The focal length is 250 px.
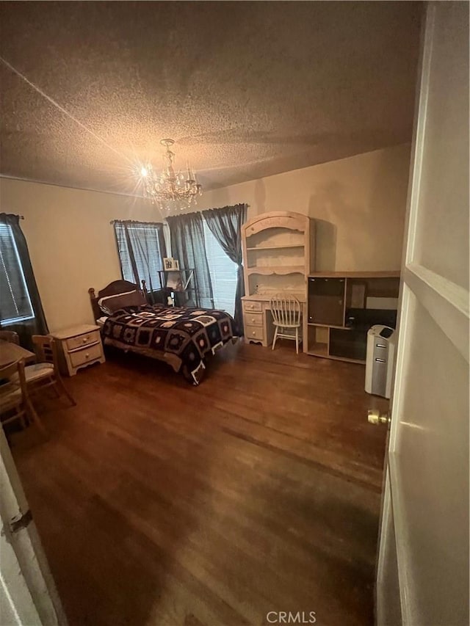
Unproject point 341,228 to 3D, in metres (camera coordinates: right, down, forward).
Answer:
(1.42, -1.12, 3.39)

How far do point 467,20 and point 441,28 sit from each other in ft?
0.57

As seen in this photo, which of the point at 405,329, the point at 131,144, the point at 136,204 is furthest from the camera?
the point at 136,204

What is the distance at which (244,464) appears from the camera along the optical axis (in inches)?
71.4

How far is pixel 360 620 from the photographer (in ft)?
3.47

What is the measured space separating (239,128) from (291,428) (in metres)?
2.58

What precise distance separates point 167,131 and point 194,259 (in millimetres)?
2625

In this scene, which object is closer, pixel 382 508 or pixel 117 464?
pixel 382 508

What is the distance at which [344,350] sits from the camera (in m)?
3.25

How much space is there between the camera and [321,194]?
11.2 feet

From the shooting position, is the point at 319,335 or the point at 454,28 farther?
the point at 319,335

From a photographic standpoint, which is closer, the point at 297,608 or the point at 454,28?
the point at 454,28

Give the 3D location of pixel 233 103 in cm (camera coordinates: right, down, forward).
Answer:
(-1, -148, 179)

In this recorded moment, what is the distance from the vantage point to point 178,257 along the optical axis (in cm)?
487

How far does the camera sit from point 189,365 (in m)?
2.84

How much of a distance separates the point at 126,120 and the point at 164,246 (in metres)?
3.10

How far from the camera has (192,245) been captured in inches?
183

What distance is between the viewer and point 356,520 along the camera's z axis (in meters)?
1.41

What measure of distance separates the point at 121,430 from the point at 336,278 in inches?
112

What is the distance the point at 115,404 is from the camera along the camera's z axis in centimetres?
266

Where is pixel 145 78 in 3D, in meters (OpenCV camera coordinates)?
(-0.53, -1.38, 1.50)

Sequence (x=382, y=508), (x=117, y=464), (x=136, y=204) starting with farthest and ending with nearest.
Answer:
(x=136, y=204), (x=117, y=464), (x=382, y=508)

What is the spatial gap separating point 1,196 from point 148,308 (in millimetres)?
2201
